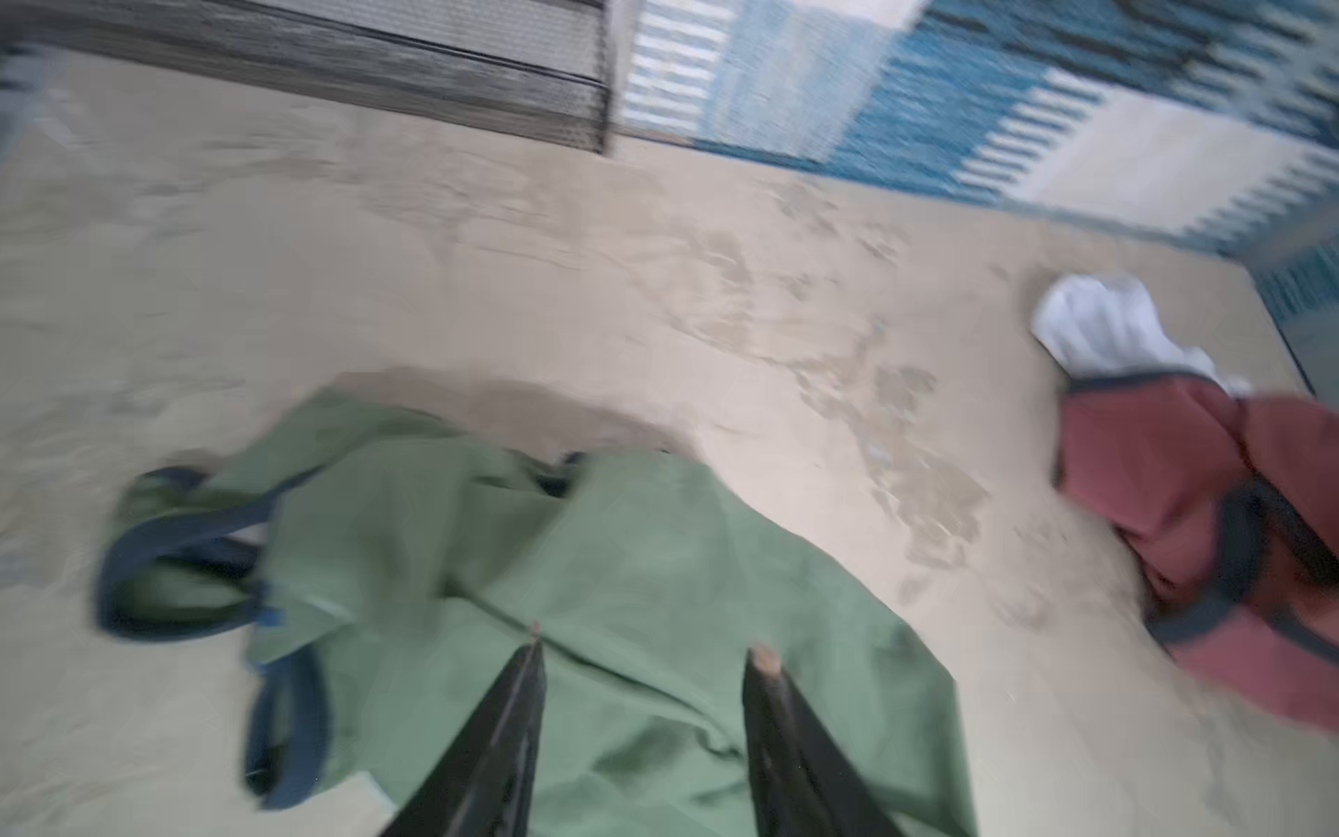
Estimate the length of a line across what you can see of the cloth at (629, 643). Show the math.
Physical span ≈ 41.5 cm
Edges: (106, 561), (954, 695)
Span in the image = √((954 − 106)² + (695 − 561)²) = 859 px
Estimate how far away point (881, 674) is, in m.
0.28
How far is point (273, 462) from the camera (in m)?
0.22
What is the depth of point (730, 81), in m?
0.38
